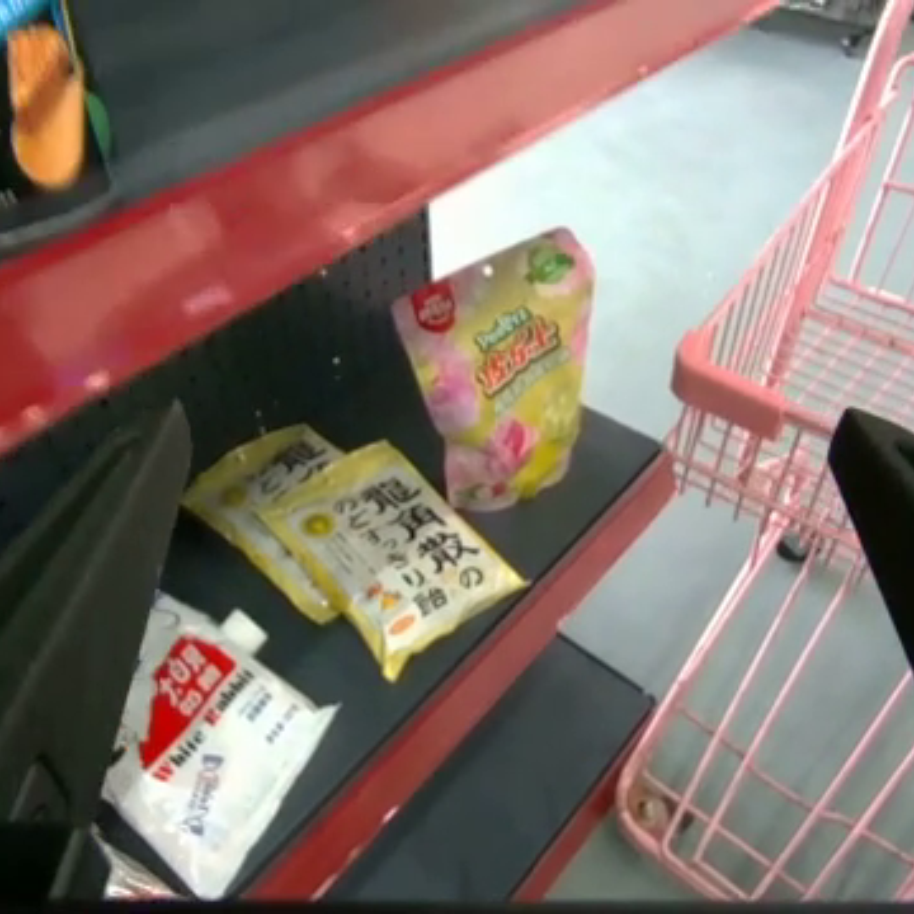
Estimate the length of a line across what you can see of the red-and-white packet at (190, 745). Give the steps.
Real size ≈ 14.7 cm
Edges: (137, 832), (260, 633)
Size in the image = √((260 - 137)² + (832 - 633)²) = 234 px
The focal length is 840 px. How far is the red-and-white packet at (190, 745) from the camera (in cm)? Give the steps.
Depth = focal length × real size / size in the image = 840 × 14.7 / 234 = 52.8 cm
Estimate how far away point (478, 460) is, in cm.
66.1
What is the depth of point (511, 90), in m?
0.32
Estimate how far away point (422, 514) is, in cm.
66.7
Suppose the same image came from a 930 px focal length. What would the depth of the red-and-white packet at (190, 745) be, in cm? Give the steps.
Depth = focal length × real size / size in the image = 930 × 14.7 / 234 = 58.4 cm
